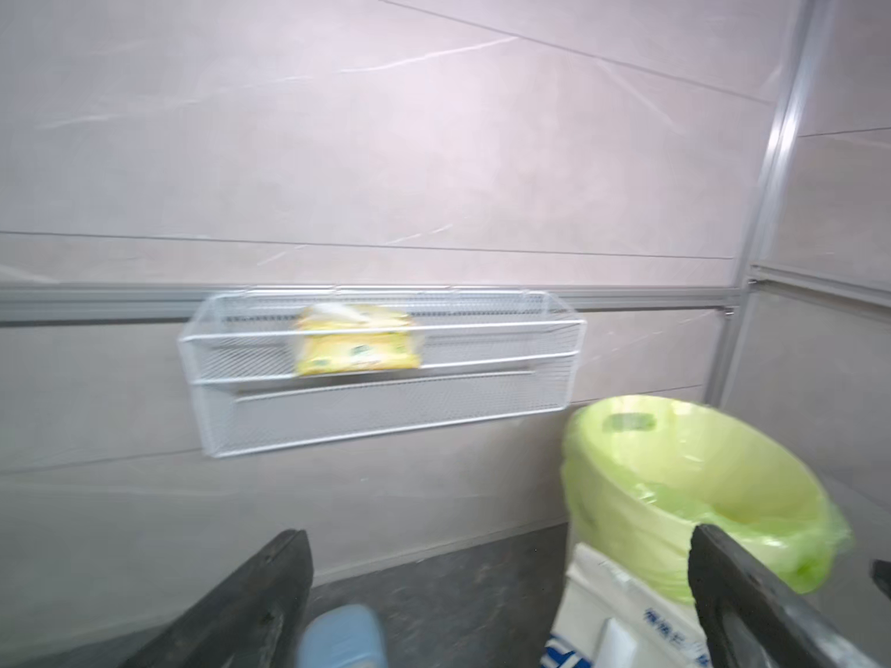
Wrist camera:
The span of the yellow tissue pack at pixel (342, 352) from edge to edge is 7.1 cm.
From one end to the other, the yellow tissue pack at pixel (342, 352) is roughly 12.1 cm.
